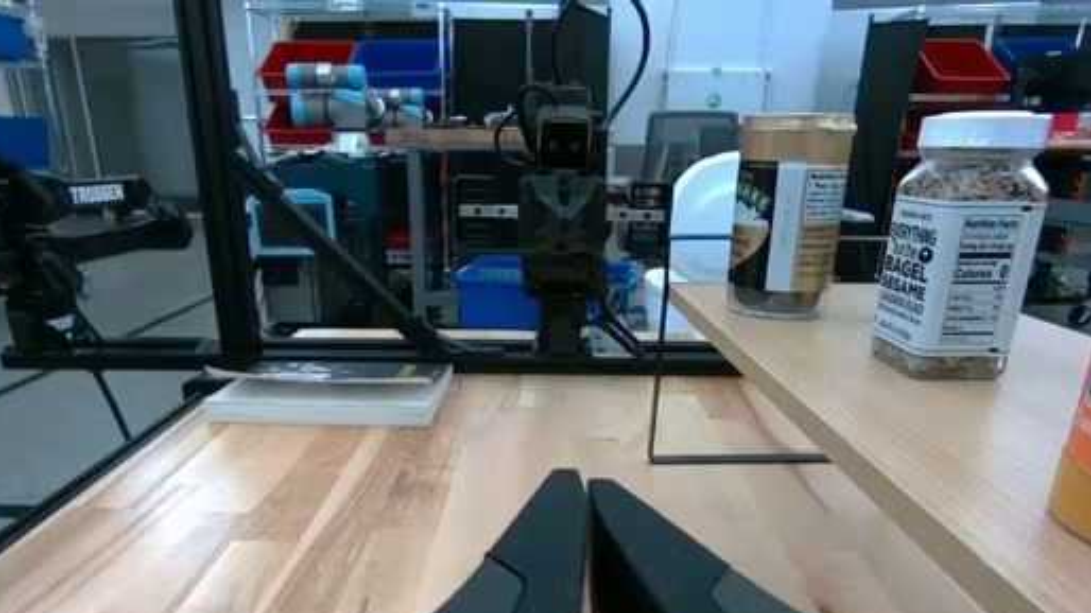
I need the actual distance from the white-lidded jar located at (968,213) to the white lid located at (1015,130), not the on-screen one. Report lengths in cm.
3.3 centimetres.
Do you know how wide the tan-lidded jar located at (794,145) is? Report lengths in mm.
56 millimetres.
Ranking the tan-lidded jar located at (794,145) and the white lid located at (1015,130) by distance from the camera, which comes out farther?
The tan-lidded jar.
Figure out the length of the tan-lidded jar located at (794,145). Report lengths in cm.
11.0 centimetres.
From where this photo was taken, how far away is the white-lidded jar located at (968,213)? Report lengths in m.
0.268 metres.
